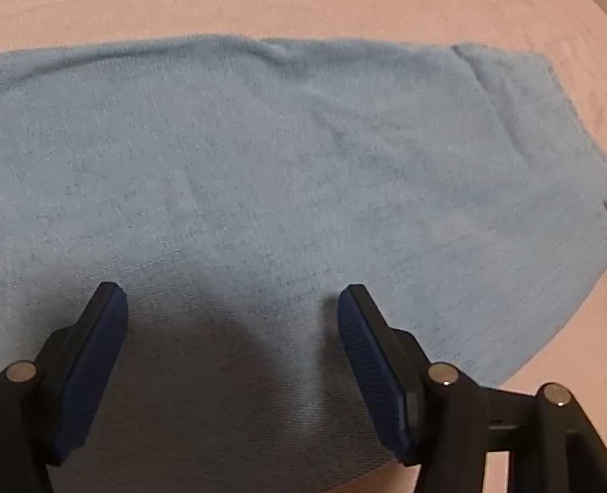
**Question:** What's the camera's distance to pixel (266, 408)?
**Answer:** Its depth is about 11.4cm.

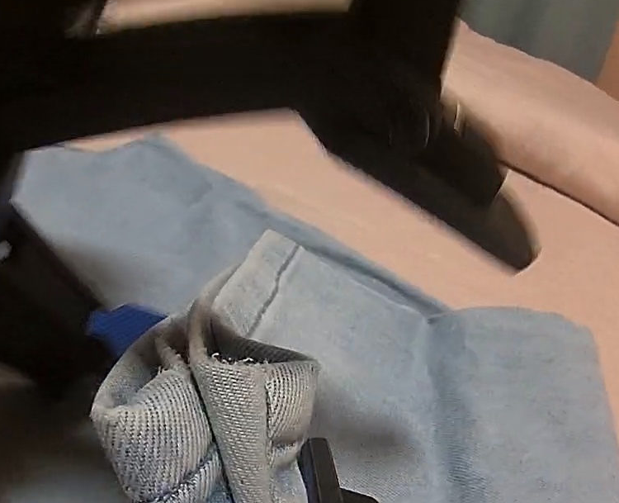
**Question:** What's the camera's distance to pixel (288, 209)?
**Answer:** Its depth is about 31.5cm.

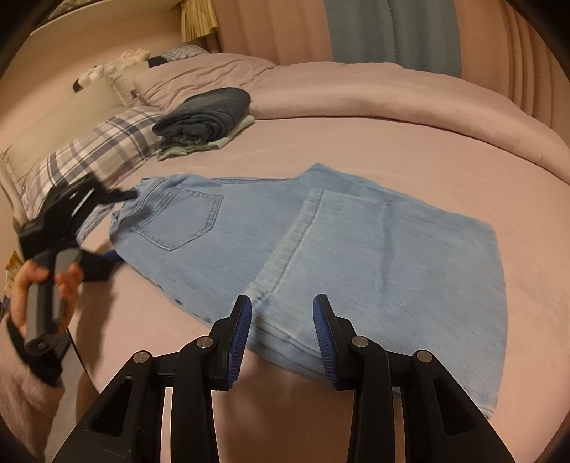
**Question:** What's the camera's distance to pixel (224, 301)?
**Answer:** Its depth is about 16.4cm.

